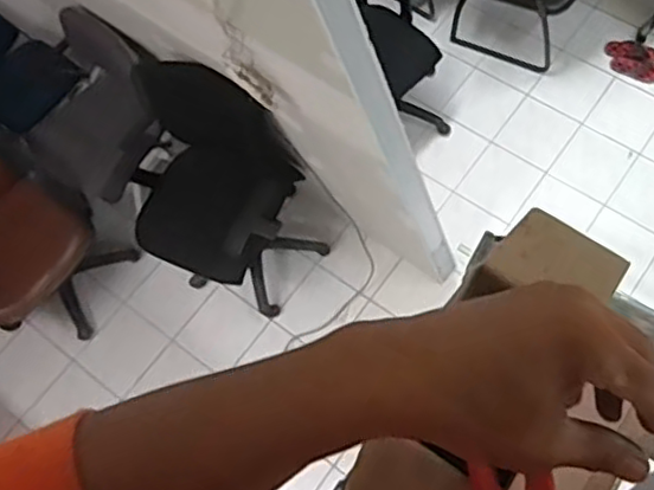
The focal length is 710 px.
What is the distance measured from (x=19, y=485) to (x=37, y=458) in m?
0.011

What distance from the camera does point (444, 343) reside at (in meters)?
0.311

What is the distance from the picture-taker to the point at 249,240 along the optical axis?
9.150 ft

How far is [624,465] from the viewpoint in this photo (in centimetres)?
31.2

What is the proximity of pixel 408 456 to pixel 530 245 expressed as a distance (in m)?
0.149

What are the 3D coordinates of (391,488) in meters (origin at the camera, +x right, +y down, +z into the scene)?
(0.040, 0.139, 0.414)

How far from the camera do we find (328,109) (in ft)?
7.752

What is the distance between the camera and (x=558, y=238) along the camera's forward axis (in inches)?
17.24

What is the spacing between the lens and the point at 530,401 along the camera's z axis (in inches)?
11.31

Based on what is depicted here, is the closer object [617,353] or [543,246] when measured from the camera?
[617,353]

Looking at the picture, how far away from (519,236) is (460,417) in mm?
181

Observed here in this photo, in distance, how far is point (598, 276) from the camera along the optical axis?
0.425 metres

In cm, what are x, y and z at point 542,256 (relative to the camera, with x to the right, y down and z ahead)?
(13.8, 0.8, 44.0)

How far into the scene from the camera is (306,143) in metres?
2.458

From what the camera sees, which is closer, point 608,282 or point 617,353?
point 617,353

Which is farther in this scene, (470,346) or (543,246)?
(543,246)

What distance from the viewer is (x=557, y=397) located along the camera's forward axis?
28.8 cm

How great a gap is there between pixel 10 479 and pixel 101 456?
0.111 ft

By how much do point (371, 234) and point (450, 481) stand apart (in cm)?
255.8

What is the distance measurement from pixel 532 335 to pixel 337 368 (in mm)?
87

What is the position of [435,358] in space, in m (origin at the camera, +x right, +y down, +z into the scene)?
(0.049, 0.050, 0.310)

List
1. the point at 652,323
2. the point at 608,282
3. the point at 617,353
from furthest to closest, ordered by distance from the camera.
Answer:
the point at 652,323 > the point at 608,282 > the point at 617,353

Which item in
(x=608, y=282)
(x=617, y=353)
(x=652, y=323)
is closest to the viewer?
(x=617, y=353)
